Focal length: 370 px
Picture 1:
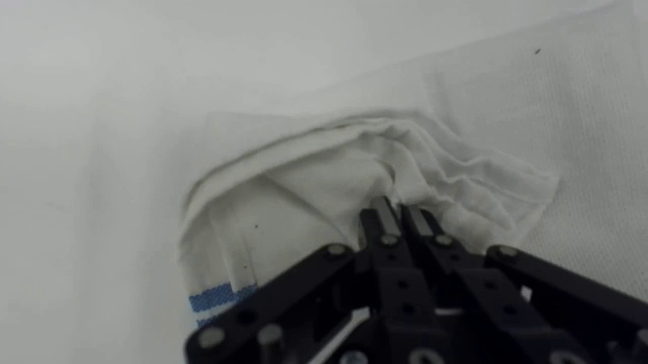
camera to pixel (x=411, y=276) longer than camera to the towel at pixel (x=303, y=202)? no
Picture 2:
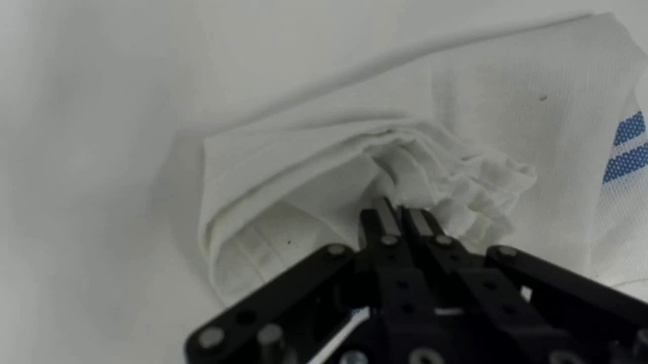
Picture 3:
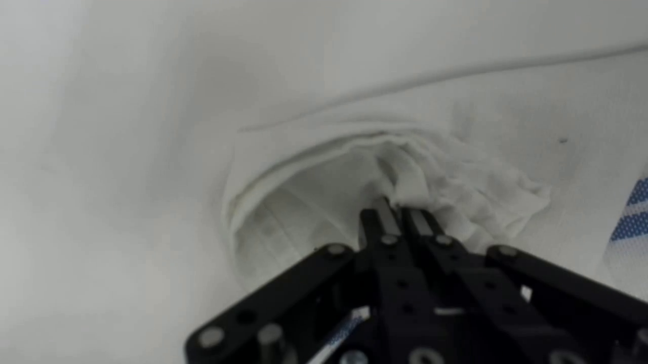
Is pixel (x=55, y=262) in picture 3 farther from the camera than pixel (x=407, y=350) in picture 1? yes
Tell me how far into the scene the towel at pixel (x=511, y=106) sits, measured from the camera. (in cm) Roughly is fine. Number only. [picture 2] 18
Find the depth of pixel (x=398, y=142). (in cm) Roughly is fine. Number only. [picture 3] 18
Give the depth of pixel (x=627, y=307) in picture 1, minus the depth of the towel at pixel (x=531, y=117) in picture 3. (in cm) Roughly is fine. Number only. -8
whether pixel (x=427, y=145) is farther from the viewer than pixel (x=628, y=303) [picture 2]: yes
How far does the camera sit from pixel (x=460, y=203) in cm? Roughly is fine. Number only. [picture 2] 18
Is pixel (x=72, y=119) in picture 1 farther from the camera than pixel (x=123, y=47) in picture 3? yes
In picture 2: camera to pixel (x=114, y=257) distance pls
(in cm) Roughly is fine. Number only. 17
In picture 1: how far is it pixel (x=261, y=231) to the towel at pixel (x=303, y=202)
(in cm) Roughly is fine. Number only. 3
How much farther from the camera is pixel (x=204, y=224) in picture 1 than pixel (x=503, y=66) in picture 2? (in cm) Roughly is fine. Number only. 3
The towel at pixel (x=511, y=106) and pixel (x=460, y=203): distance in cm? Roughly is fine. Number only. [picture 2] 5
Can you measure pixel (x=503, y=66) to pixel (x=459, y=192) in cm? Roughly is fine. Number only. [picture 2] 6
